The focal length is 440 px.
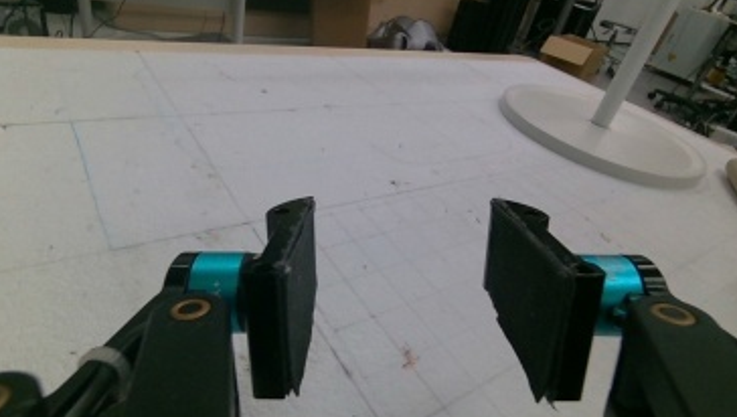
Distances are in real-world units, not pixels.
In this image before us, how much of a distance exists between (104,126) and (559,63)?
3269 mm

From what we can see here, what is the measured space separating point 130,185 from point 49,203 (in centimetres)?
3.8

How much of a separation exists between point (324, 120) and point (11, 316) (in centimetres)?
24.4

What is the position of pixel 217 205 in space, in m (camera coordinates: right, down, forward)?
(-0.081, -0.002, 0.234)

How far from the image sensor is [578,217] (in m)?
0.312

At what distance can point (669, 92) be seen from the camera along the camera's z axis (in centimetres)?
363.1

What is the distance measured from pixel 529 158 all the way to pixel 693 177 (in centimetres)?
15.9

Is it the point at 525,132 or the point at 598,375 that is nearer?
the point at 598,375

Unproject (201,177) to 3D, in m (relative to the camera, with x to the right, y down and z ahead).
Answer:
(-0.097, -0.018, 0.252)

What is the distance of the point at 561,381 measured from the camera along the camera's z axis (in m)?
0.075

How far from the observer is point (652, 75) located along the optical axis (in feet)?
12.744

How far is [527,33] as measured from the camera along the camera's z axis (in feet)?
11.962

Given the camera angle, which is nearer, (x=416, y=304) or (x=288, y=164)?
(x=416, y=304)

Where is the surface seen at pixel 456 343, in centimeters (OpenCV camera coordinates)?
(3.9, 5.9, 19.3)

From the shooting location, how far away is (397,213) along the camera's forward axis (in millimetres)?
266

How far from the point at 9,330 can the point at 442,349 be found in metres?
0.164

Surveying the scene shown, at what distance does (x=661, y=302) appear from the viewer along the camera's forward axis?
7.0 cm

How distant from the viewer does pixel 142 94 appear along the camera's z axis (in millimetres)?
321

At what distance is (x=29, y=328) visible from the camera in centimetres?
15.3

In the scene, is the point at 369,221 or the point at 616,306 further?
the point at 369,221

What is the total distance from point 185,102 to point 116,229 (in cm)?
15.4

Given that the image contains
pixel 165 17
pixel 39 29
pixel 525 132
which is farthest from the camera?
pixel 165 17

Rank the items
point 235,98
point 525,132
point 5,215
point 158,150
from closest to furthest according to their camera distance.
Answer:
point 5,215 → point 158,150 → point 235,98 → point 525,132
